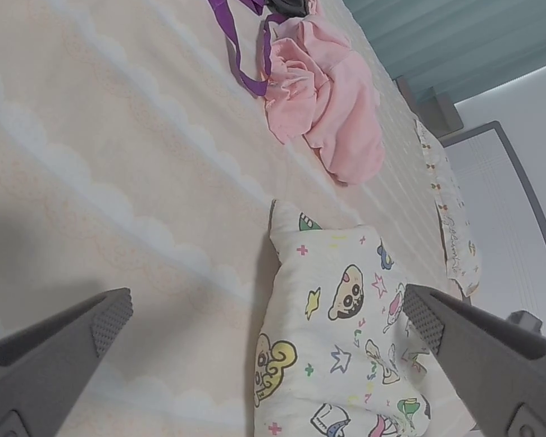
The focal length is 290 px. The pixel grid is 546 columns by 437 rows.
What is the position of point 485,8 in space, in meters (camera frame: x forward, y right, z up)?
(1.062, 1.160, 1.037)

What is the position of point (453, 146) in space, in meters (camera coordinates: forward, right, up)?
(1.510, 1.059, 0.374)

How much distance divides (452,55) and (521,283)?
4.191 ft

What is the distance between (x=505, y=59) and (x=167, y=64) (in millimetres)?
2024

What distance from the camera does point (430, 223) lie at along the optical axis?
0.858m

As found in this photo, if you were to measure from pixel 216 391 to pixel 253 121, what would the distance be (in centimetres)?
20.8

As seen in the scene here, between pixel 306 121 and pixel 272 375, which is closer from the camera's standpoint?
pixel 272 375

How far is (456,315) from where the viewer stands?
73 millimetres

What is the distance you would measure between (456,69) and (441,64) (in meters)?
0.117

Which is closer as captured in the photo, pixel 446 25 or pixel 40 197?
pixel 40 197

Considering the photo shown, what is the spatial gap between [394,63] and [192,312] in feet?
5.911

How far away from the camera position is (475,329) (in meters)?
0.064

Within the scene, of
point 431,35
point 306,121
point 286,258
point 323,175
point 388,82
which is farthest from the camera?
point 431,35

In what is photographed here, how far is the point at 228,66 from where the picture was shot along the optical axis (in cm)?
23.9

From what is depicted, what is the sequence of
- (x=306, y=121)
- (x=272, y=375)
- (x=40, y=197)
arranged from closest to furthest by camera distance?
(x=40, y=197), (x=272, y=375), (x=306, y=121)

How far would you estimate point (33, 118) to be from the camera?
10.7 cm

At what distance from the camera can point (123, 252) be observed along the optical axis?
13.7 cm

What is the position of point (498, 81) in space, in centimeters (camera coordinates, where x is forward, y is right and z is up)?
(144.2, 147.1, 79.2)

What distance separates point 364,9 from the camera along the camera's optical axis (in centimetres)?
121.9

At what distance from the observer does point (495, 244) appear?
1.175 meters

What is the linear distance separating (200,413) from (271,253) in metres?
0.121

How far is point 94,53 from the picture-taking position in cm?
13.5

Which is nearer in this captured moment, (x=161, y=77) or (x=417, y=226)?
(x=161, y=77)
